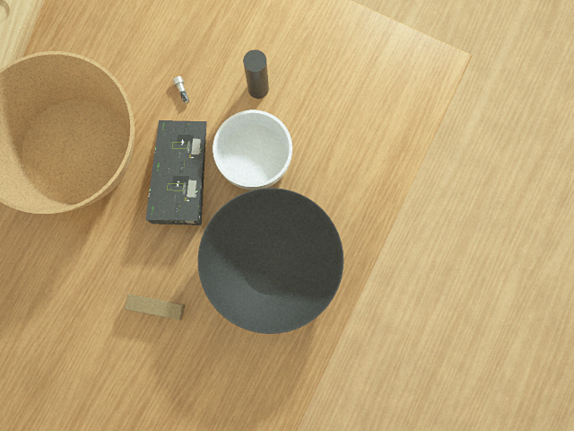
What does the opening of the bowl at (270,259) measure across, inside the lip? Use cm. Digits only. 14.8
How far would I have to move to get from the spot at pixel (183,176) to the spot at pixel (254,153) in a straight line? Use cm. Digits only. 8.5
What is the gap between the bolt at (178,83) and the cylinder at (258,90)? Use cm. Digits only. 6.9
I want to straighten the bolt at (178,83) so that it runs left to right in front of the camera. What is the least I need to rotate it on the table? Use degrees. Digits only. 68
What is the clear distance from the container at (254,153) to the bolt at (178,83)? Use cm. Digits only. 5.8
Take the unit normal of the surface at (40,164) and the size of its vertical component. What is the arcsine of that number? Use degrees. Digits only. 90
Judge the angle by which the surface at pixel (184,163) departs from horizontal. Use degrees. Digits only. 15
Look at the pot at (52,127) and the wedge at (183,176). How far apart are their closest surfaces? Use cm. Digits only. 2.4
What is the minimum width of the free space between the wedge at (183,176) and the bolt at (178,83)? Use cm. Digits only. 1.9
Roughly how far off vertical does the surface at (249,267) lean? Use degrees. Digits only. 90
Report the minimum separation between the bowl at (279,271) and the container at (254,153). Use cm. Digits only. 1.0
